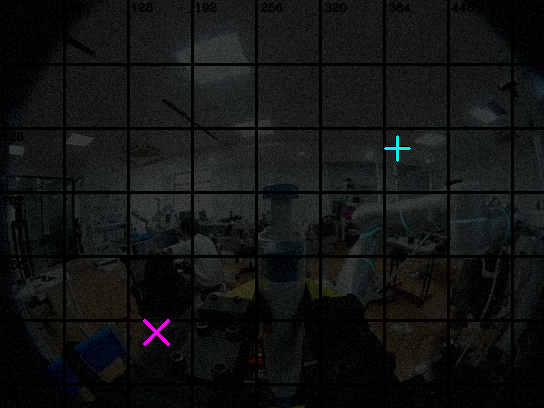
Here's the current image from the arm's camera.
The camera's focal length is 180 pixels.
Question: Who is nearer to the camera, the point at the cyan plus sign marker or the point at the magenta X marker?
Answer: the point at the magenta X marker

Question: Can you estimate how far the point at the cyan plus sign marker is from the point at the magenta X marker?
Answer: 5.39 meters

